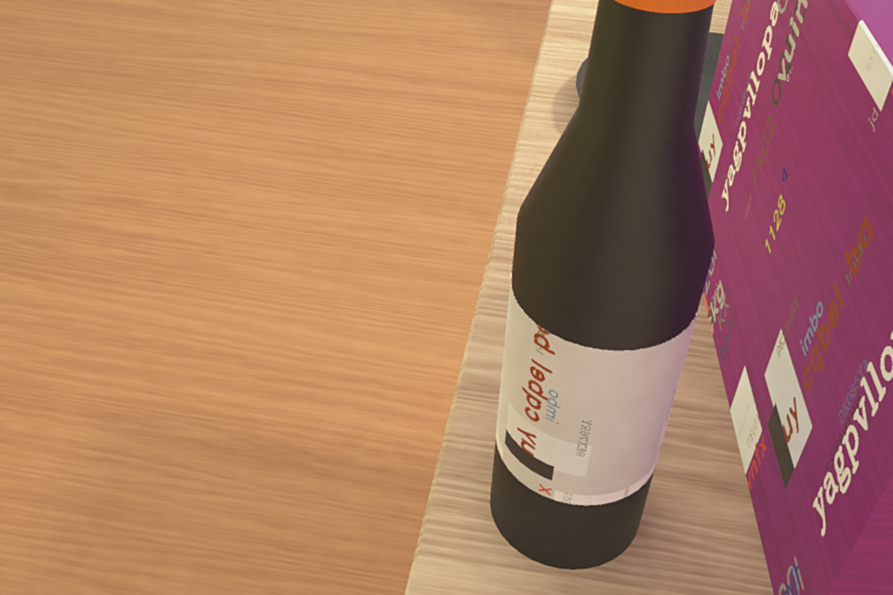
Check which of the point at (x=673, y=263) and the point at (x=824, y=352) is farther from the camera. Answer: point at (x=824, y=352)
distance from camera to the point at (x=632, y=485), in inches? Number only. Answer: 13.2
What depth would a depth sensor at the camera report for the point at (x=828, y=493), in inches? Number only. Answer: 12.1
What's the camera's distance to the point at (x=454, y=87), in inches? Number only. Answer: 81.2
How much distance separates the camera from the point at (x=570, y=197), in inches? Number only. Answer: 10.5
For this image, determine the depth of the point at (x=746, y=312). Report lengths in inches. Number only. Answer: 16.0
